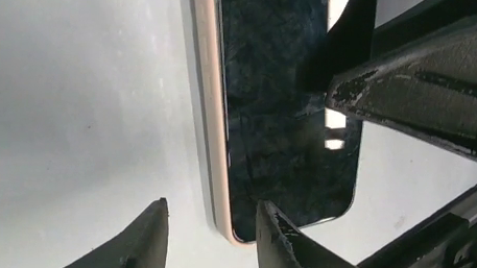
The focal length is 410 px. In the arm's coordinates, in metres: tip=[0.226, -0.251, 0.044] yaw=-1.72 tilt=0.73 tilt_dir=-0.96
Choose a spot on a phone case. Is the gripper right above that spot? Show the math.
Phone case: at (204, 64)
Spot straight below the gripper: (165, 173)
Gap right in the picture ≈ 0.017 m
Gap up in the picture ≈ 0.046 m
Picture right, in the arm's axes = (cos(yaw), sin(yaw)) = (cos(-1.72), sin(-1.72)) = (-0.149, -0.989)
Picture up, in the arm's axes = (-sin(yaw), cos(yaw)) = (0.989, -0.149)
Move = gap right × picture right + gap up × picture up = 0.017 × (-0.149, -0.989) + 0.046 × (0.989, -0.149) = (0.043, -0.024) m
Goal = tip + move = (0.226, -0.251) + (0.043, -0.024) = (0.269, -0.275) m
Length of the move = √(0.043² + (-0.024)²) = 0.049 m
Lined up (within 0.02 m)? 0.049 ≥ 0.02, so no
